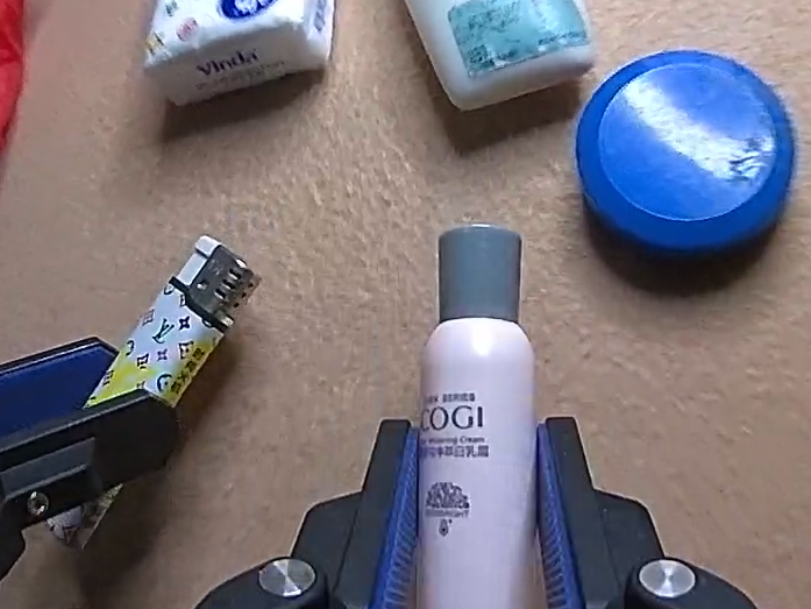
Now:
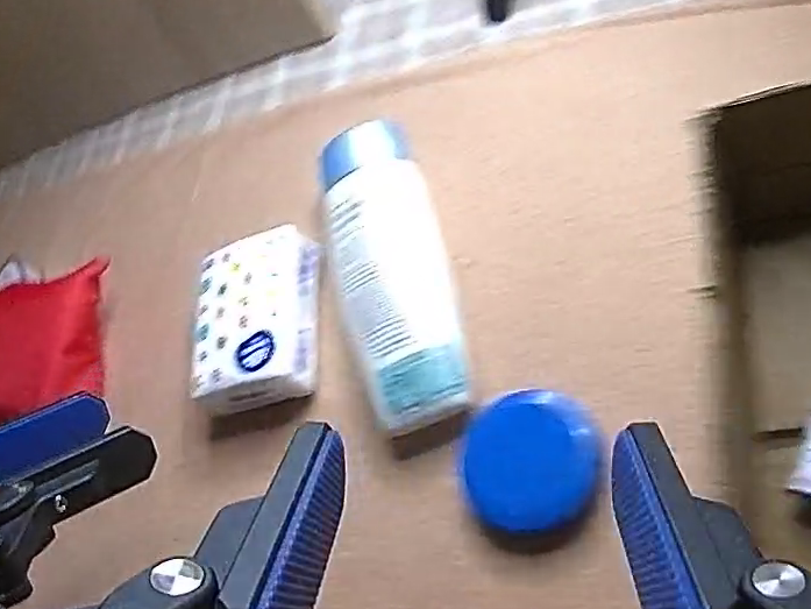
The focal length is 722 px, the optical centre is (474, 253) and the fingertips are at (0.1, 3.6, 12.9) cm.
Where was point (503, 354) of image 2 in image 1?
[628, 19]
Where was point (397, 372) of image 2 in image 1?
[479, 10]
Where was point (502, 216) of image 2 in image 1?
out of view
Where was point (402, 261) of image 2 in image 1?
out of view
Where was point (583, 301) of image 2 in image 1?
out of view
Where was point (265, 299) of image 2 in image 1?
out of view
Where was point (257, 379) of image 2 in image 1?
[252, 29]
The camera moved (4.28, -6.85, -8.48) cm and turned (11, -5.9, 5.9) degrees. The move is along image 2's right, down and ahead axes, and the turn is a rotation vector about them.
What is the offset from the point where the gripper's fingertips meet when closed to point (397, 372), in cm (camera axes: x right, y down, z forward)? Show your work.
Same point in image 1: (479, 10)
Lens distortion: small
Without the rotation = (479, 10) rotated by (-11, 5.9, -5.9) degrees = (535, 153)
Shift in y = 153 - 372 = -219 px
Pixels from centre = 153 - 253 = -100 px
Depth = (focal length * move down - pixels from centre * move ahead) / shift = (722 * (-6.85) - (-100) * (-8.48)) / (-219) = (-4945.7 - 848) / (-219) = -5793.7 / (-219) = 26.5 cm
Right of the camera = (x - centre x) * depth / focal length = (397 - 474) * 26.5 / 722 = -2.8 cm
Down from the camera = (y - centre y) * depth / focal length = (372 - 253) * 26.5 / 722 = 4.4 cm
Offset = (right, down, depth) - fingertips = (-2.8, 4.4, 26.5) - (0.1, 3.6, 12.9) = (-2.9, 0.8, 13.6) cm
Between the fingers? no
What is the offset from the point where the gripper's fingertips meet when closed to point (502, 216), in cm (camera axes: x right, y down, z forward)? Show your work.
Same point in image 1: out of view, so can't triangulate
Depth: about 29.9 cm
Right of the camera = (x - centre x) * depth / focal length = (502 - 474) * 29.9 / 722 = 1.2 cm
Down from the camera = (y - centre y) * depth / focal length = (216 - 253) * 29.9 / 722 = -1.5 cm
Offset = (right, down, depth) - fingertips = (1.2, -1.5, 29.9) - (0.1, 3.6, 12.9) = (1.1, -5.1, 17.0) cm
Between the fingers? no
